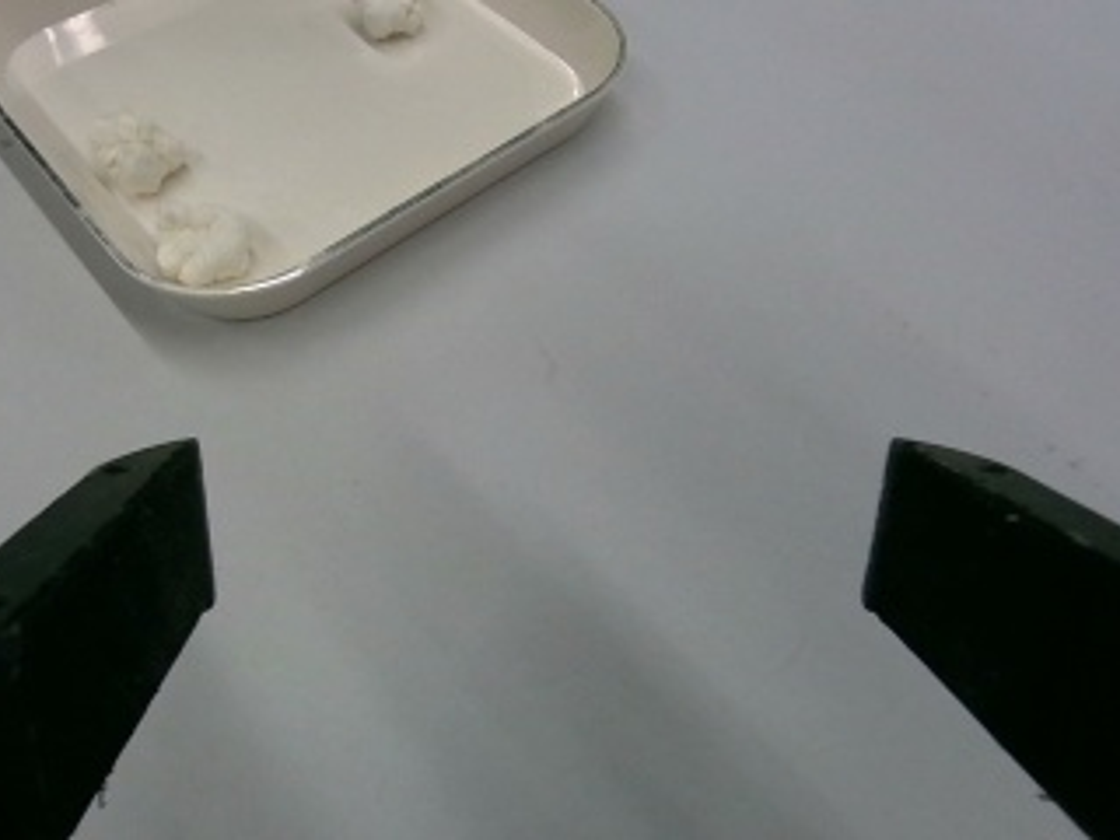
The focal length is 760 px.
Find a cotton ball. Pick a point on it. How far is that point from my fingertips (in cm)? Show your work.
Where the fingertips would meet: at (527, 463), depth ≈ 11.2 cm
Cotton ball: at (138, 152), depth ≈ 18.8 cm
Ahead = object depth - fingertip depth = 18.8 - 11.2 = 7.6 cm
Right of the fingertips ≈ -9.1 cm
Down from the fingertips ≈ -7.3 cm
Total distance = sqrt(ahead^2 + right^2 + down^2) = sqrt(7.6^2 + (-9.1)^2 + (-7.3)^2) = 13.9 cm
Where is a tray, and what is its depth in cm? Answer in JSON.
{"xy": [348, 131], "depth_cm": 21.1}
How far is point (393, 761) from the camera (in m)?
0.13
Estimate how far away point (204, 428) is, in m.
0.17
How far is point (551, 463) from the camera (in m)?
0.16
